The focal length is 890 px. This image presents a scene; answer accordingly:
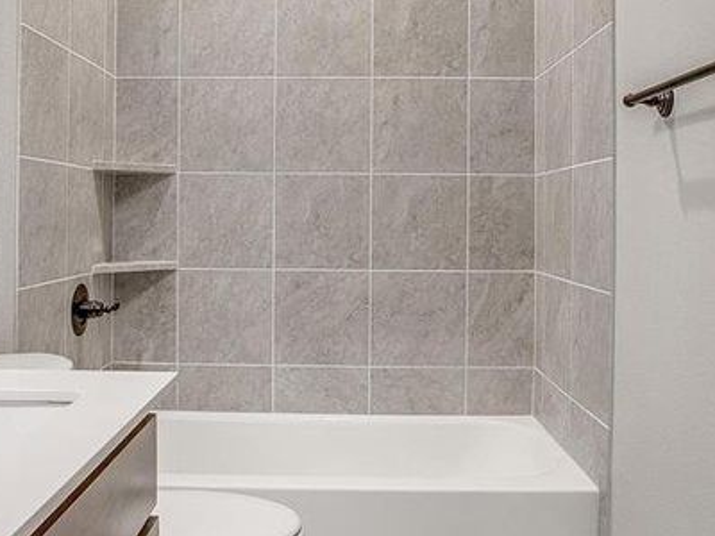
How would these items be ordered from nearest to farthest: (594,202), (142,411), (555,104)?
(142,411)
(594,202)
(555,104)

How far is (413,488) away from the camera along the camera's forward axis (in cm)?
224

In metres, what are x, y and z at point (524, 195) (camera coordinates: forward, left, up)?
(2.89, -0.54, 0.24)

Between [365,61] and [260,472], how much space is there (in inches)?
53.3

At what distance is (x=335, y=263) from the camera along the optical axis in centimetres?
290

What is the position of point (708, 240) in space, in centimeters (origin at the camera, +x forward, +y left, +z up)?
(154, -60, 5)

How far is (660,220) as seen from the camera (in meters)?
1.77

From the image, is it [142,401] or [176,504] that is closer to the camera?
[142,401]

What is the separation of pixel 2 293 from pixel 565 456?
1523 millimetres

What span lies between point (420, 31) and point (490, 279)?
0.83 m

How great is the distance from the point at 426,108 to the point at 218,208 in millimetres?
749

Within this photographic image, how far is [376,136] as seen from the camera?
2858 millimetres

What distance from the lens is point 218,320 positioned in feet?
9.52

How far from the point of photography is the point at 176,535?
5.49 feet

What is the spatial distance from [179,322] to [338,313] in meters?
0.52

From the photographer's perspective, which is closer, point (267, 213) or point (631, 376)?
point (631, 376)

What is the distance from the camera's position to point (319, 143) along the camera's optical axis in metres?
2.86

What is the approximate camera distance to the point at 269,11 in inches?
111

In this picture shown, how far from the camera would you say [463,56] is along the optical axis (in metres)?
2.85

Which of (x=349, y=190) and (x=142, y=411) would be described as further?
(x=349, y=190)

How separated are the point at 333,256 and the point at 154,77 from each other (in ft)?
2.71

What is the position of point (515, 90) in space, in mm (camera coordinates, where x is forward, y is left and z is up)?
(2861, -509, 578)

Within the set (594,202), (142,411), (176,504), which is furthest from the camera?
(594,202)
